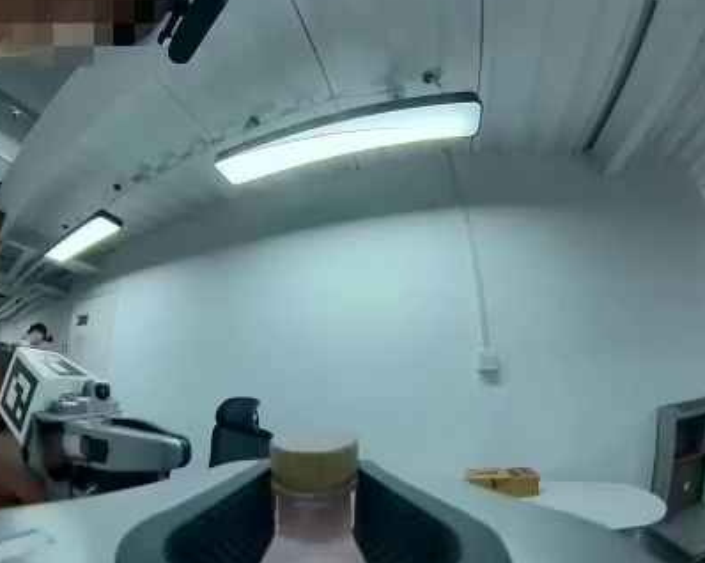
the tan cap located at [316, 462] z-depth (meters): 0.07
camera-to-point [379, 340] distance (meters): 1.37
proximity winner point [358, 156] vs point [558, 264]: point [558, 264]
camera proximity point [216, 232] vs point [565, 346]: point [565, 346]
point [381, 275] camera range (meters): 1.49
